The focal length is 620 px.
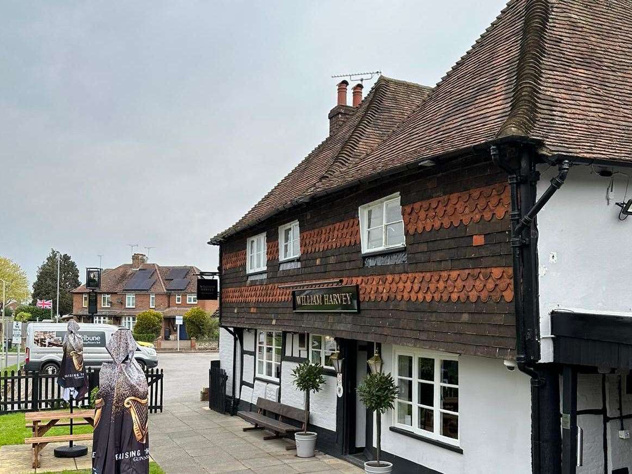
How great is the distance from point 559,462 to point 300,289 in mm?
6490

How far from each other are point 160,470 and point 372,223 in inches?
221

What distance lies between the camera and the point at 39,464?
10.9 m

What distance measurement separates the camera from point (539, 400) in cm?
687

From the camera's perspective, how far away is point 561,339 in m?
6.66

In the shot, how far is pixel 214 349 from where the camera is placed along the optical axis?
144 feet

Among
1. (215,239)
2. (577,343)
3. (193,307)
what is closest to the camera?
(577,343)

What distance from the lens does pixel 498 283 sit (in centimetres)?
705

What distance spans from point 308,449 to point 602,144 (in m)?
7.85

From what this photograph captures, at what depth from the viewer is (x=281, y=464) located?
36.9 feet

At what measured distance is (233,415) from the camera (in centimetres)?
1685

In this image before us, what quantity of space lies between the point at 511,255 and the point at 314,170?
8367 mm

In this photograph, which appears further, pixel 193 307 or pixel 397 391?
pixel 193 307

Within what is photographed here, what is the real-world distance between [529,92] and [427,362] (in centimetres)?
415

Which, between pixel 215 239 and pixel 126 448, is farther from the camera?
pixel 215 239

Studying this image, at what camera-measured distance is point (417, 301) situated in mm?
8543

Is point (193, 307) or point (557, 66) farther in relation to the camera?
point (193, 307)

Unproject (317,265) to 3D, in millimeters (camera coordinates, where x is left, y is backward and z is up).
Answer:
(-22, -12031, -548)

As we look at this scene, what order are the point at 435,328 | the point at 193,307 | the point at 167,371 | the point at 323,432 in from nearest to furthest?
1. the point at 435,328
2. the point at 323,432
3. the point at 167,371
4. the point at 193,307

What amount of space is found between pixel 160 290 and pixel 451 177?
53.1 m

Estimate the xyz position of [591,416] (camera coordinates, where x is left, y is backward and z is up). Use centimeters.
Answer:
(-327, -731, -213)

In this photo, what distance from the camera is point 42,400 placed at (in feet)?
54.6

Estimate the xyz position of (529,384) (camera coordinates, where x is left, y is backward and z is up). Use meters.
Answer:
(-2.46, -7.12, -1.70)
